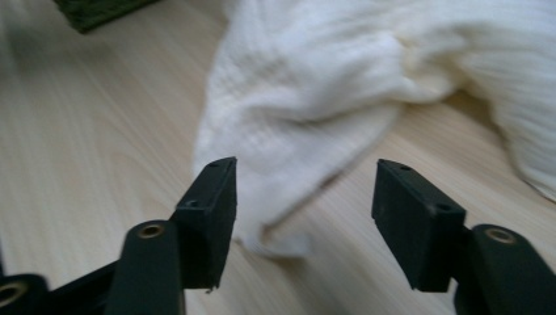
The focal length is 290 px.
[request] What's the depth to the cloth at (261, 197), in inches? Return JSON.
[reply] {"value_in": 5.7}
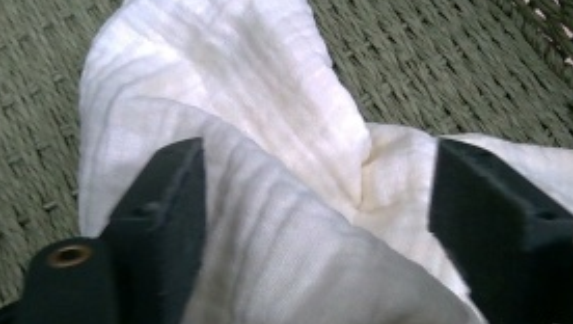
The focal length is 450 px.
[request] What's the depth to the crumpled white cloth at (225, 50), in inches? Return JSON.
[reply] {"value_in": 6.4}
